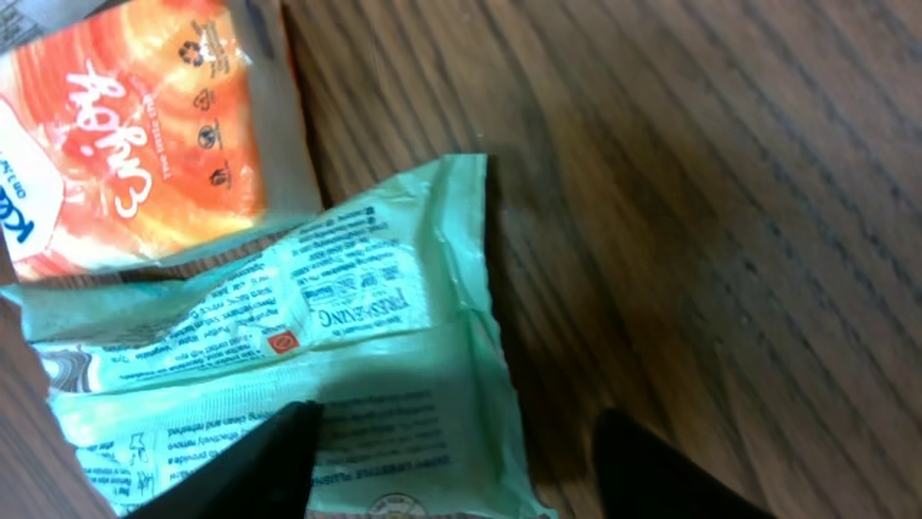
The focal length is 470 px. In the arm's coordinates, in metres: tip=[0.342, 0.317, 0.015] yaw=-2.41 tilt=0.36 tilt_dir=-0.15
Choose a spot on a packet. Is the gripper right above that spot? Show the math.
Packet: at (343, 322)
Spot straight below the gripper: (455, 429)
Error right in the picture ≈ -0.023 m
Error up in the picture ≈ 0.022 m
Picture right, in the arm's axes = (cos(yaw), sin(yaw)) = (cos(-2.41), sin(-2.41)) = (-0.744, -0.668)
Picture up, in the arm's axes = (-sin(yaw), cos(yaw)) = (0.668, -0.744)
Move = error right * picture right + error up * picture up = -0.023 * (-0.744, -0.668) + 0.022 * (0.668, -0.744) = (0.032, -0.001) m
New position = tip + move = (0.342, 0.317) + (0.032, -0.001) = (0.374, 0.316) m
Length of the move = sqrt(0.032^2 + (-0.001)^2) = 0.032 m
Lined up (within 0.02 m)? 0.032 >= 0.02, so no
